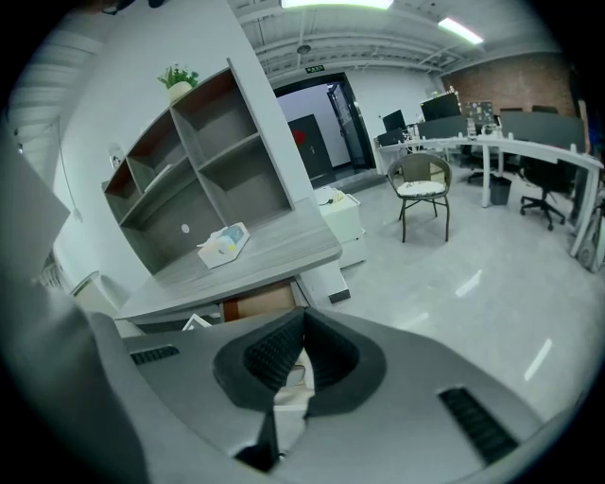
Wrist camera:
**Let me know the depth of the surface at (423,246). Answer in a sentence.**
The camera is 96.0 centimetres from the surface at (423,246).

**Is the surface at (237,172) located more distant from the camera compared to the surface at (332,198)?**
No

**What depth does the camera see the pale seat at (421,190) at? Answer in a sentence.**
The pale seat at (421,190) sits about 88.8 centimetres away.

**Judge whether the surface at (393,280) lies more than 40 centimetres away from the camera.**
Yes

